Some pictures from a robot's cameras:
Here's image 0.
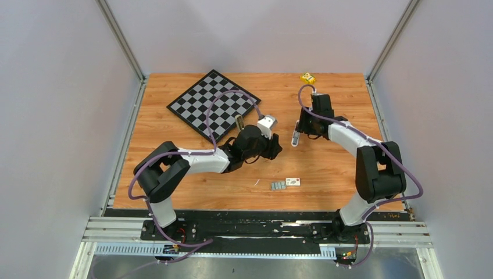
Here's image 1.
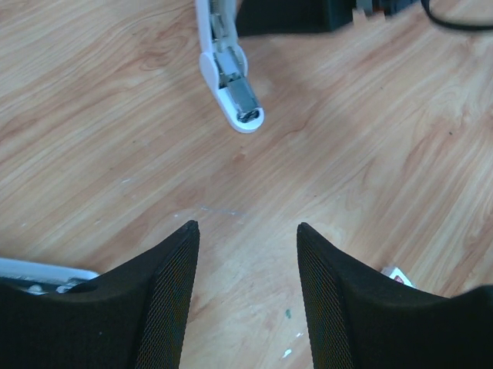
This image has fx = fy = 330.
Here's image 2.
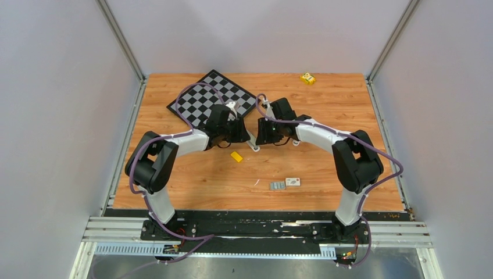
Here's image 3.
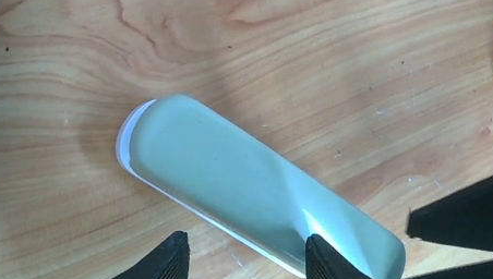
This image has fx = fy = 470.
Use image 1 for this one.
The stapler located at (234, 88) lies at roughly 25 centimeters from the camera.
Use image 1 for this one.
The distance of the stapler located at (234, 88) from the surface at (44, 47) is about 13 centimeters.
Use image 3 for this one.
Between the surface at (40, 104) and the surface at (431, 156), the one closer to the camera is the surface at (40, 104).
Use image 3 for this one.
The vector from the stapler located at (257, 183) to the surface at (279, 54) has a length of 7 centimeters.
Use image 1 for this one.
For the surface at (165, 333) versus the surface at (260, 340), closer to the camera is the surface at (165, 333).
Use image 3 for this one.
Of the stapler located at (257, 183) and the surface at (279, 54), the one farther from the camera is the surface at (279, 54).
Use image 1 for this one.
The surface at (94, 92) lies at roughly 23 centimeters from the camera.
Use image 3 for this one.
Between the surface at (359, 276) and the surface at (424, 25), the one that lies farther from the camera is the surface at (424, 25).
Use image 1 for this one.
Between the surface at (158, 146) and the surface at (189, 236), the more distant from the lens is the surface at (158, 146).
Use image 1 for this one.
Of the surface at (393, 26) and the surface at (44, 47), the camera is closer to the surface at (44, 47).
